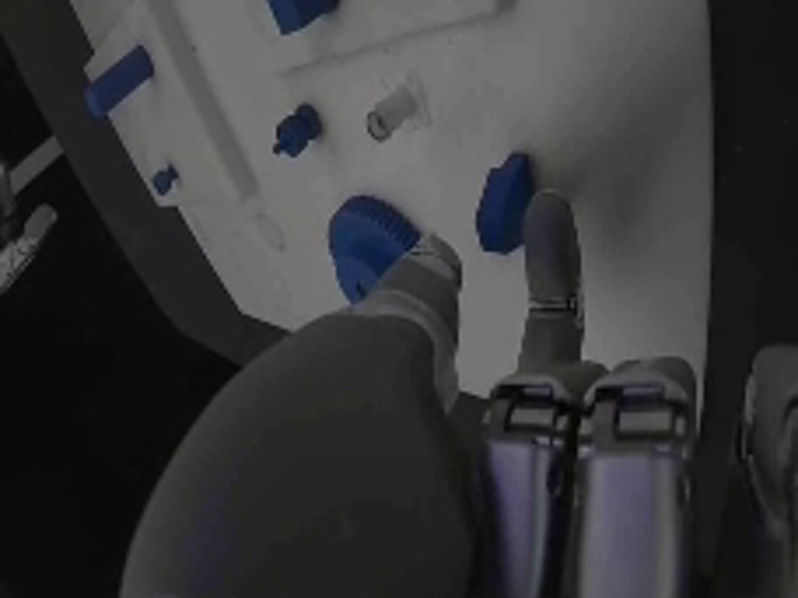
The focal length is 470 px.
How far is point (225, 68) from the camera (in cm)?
20.7
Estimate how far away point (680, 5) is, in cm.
9.7
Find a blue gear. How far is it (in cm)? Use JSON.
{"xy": [362, 236], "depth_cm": 20.9}
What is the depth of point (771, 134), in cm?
10.7
